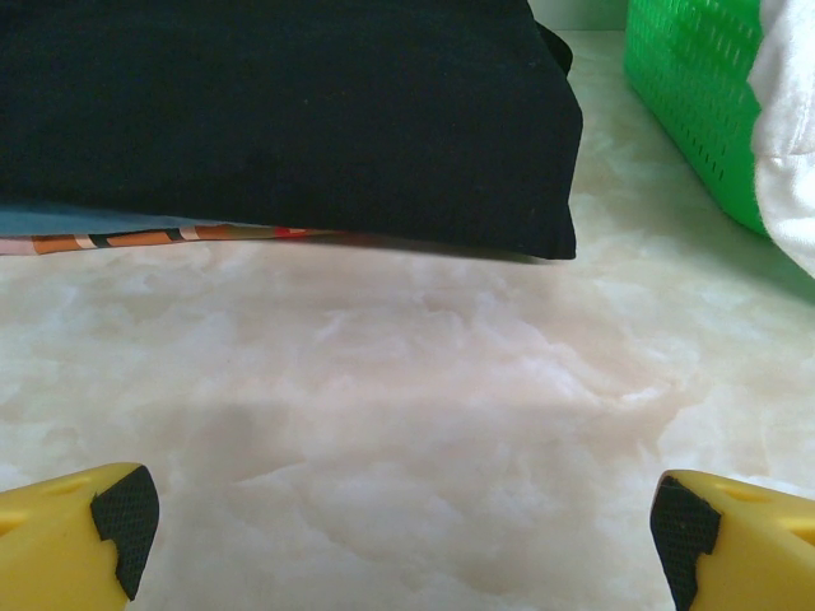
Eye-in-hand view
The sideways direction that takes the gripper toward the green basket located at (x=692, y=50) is right.
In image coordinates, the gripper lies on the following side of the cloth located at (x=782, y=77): left.
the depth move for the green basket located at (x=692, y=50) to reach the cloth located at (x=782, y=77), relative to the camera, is closer
